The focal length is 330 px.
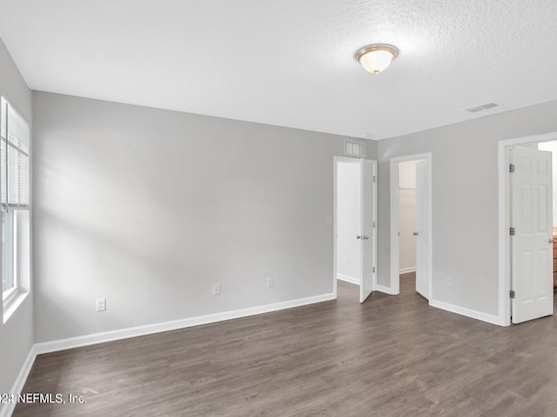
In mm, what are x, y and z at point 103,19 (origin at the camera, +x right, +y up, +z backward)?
(-1034, 1125, -2007)

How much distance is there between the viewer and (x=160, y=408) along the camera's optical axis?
7.62 ft

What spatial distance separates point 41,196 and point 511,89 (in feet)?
15.0

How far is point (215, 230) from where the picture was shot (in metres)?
4.07

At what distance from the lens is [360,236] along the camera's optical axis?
15.9 feet

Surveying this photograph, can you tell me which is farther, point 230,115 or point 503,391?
point 230,115

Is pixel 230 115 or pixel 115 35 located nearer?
pixel 115 35

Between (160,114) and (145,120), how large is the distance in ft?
0.59

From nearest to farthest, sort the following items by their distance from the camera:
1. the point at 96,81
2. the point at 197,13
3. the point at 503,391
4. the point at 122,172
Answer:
the point at 197,13 → the point at 503,391 → the point at 96,81 → the point at 122,172

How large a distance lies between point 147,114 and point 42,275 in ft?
6.29

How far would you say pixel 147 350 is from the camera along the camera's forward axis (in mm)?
3252

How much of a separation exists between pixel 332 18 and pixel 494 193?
10.2 ft

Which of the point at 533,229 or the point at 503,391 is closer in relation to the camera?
the point at 503,391

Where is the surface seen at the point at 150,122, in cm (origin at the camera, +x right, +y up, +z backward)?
(-141, 95, -371)

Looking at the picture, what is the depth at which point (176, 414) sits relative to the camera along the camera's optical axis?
7.39 ft

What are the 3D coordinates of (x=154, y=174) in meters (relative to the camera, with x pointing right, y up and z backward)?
(-1.37, 0.37, -3.72)

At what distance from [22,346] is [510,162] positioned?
514 cm

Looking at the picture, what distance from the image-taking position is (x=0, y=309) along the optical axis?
85.4 inches

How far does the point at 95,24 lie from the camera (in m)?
2.07

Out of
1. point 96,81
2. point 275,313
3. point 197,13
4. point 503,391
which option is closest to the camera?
point 197,13

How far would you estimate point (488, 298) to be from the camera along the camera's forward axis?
3903 mm

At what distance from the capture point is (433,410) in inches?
86.9

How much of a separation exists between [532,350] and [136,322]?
4012 mm
